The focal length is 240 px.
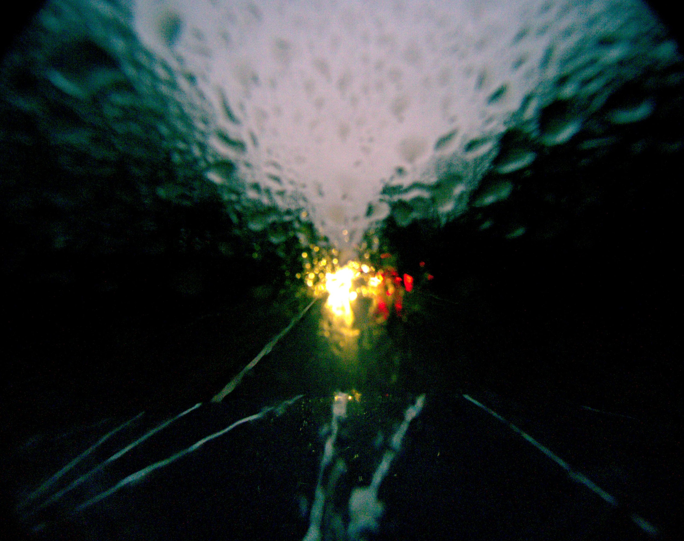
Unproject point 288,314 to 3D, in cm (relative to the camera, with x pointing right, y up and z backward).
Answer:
(-229, -171, -996)

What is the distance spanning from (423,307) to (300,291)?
14490mm

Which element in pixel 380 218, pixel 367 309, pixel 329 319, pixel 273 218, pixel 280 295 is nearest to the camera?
pixel 329 319

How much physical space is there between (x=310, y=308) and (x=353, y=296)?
16.2ft

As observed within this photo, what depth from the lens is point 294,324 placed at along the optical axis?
7785 millimetres

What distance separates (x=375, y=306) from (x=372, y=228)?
62674 mm

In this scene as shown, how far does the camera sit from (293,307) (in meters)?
12.0

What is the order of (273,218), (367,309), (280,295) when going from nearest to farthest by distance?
(367,309), (280,295), (273,218)

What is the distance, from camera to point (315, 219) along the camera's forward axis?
164ft

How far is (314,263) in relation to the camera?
7390 cm

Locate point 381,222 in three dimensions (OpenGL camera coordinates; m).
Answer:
(11.20, 14.90, -70.66)

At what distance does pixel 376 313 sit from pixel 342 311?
150 centimetres

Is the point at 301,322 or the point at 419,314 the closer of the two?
the point at 301,322

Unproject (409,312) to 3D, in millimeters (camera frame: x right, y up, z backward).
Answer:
(2549, -1516, -9212)

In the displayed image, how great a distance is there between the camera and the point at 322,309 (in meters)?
10.5

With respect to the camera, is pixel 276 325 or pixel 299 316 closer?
pixel 276 325

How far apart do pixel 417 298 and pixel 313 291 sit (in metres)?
10.3

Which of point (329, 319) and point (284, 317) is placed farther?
point (284, 317)

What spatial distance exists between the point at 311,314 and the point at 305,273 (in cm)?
4812

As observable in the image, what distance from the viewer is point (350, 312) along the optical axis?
961 cm

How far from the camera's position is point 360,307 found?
35.5 feet

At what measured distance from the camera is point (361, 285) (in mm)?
25439

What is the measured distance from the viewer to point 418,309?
1000 centimetres
